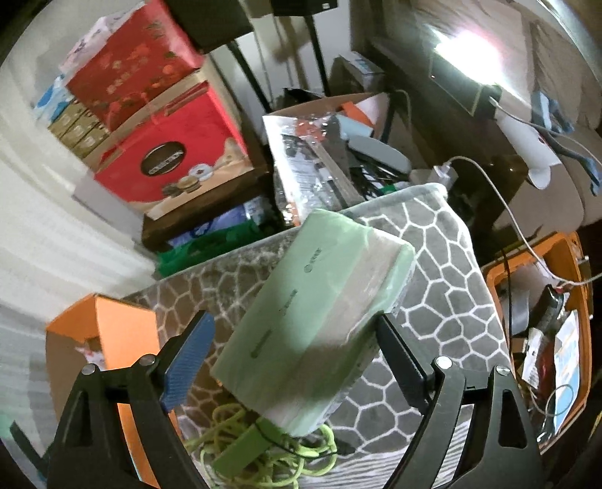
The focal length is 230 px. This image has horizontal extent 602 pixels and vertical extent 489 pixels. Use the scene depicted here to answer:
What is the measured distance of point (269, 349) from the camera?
0.382 ft

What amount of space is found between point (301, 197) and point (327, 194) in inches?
2.16

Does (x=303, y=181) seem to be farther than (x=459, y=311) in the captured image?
Yes

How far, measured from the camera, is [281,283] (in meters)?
0.13

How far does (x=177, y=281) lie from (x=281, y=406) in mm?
209

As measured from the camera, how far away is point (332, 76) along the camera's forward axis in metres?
0.74

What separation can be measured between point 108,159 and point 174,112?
0.651ft

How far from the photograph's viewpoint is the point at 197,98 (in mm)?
332

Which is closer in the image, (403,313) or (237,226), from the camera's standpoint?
(403,313)

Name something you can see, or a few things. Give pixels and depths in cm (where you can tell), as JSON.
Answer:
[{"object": "orange crate", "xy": [553, 350]}, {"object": "pale green wrapped pack", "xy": [316, 320], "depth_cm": 11.6}, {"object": "orange box", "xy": [101, 331]}, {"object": "grey honeycomb-pattern fabric bin", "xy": [444, 285], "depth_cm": 18.5}]

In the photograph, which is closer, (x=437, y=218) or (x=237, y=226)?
(x=437, y=218)

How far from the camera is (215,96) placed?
14.32 inches

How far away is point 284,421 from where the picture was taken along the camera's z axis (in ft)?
0.33

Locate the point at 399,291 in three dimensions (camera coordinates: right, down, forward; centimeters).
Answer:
(5.5, 2.3, 11.5)

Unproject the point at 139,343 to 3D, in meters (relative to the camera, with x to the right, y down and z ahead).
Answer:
(-0.171, 0.104, 0.195)

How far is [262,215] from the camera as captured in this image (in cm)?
70.4

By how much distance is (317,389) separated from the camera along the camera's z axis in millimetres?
101

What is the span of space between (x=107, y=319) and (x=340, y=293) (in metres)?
0.22
